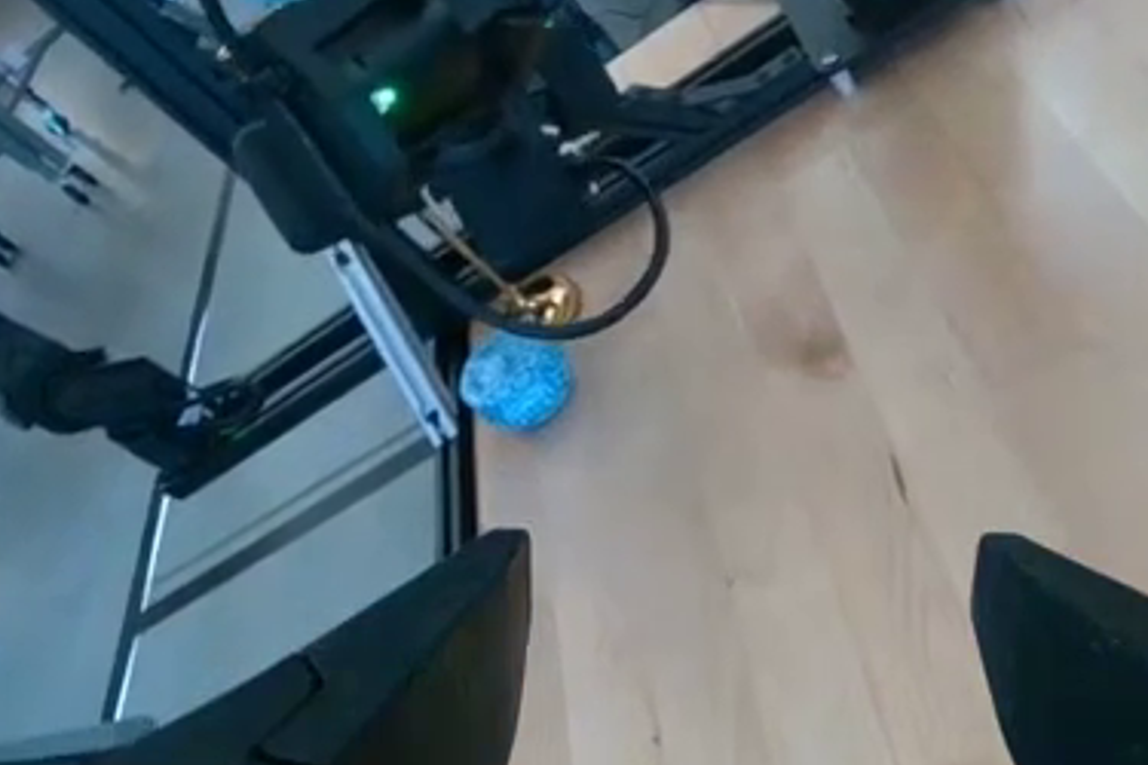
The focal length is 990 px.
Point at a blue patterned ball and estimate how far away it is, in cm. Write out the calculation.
Position in the image: (512, 384)
Edges: (508, 426), (523, 342)
Size in pixels = √((523 − 508)² + (426 − 342)²) = 85 px
Actual size ≈ 5.1 cm
Distance from the camera = focal length × actual size / size in pixels = 990 × 5.1 / 85 = 59.4 cm
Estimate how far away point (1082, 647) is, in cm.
8.3
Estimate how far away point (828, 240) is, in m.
0.541
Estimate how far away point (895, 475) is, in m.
0.437
